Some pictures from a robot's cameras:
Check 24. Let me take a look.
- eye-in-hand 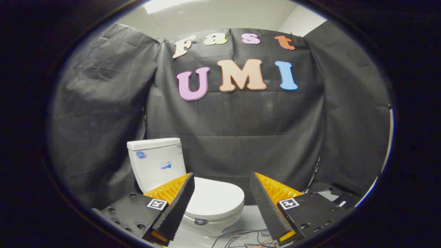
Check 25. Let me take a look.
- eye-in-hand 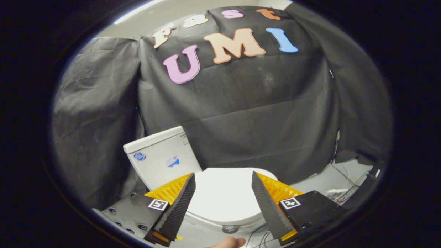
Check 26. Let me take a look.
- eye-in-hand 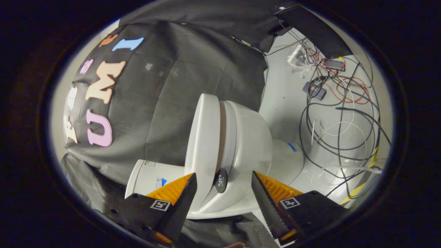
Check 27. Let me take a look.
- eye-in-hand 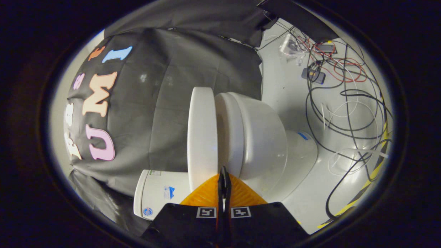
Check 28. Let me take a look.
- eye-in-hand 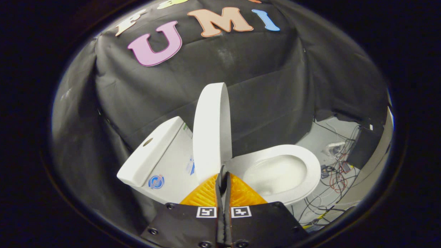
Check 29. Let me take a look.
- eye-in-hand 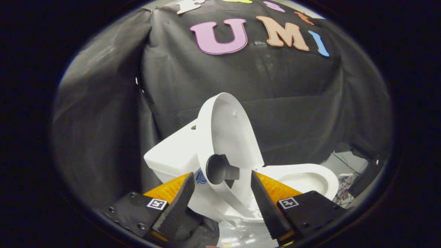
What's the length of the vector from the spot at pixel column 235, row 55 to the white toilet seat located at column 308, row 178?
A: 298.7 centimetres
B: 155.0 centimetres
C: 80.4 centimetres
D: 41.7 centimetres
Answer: C
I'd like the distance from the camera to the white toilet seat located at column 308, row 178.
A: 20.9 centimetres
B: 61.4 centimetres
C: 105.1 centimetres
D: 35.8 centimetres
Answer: D
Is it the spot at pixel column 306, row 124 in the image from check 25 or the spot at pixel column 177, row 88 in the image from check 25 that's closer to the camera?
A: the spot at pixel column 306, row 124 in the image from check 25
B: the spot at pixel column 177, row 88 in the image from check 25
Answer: A
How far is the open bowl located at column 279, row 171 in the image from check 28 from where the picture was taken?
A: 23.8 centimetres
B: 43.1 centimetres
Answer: B
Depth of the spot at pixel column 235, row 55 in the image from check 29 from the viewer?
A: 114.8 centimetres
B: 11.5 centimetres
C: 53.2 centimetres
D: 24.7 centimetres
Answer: C
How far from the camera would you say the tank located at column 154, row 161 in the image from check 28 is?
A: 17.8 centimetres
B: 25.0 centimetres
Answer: B
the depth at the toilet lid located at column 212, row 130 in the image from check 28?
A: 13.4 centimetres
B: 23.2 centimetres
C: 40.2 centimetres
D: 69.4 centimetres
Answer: A
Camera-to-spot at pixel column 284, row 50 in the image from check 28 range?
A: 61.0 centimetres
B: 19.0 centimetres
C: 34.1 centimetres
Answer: A
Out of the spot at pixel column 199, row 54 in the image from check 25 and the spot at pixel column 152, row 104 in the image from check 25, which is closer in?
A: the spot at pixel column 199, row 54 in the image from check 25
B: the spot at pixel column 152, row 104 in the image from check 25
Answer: A
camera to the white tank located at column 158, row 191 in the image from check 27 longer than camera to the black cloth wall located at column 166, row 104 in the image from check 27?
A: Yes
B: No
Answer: B
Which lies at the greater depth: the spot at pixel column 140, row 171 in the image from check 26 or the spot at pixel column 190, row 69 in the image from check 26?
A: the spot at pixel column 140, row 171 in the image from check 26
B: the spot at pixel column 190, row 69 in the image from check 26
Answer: B
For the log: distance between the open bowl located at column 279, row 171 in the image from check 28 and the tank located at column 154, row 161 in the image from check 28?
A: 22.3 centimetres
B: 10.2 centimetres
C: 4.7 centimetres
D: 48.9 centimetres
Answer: D
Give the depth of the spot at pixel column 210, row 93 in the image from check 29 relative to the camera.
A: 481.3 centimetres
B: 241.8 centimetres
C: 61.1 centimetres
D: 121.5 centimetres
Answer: C
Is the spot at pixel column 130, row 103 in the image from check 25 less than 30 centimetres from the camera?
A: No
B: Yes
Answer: A
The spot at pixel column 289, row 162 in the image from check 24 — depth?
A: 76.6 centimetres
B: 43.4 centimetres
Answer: A
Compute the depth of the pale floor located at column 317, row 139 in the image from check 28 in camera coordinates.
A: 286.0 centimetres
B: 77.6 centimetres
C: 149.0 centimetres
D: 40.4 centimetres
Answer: B
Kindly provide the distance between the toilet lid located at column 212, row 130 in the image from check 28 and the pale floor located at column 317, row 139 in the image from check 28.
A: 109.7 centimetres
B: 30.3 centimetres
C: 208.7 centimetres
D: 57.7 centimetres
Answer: A
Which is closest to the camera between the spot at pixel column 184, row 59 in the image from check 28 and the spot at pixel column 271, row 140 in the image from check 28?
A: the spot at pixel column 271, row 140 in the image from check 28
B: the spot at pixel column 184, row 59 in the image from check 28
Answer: B
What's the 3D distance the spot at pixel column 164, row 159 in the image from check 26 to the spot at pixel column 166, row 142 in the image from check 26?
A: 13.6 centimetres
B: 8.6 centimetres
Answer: A
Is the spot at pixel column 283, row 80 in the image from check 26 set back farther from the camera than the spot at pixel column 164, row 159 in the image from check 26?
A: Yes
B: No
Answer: B
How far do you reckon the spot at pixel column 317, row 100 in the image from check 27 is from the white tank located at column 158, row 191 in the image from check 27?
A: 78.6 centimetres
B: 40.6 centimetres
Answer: A
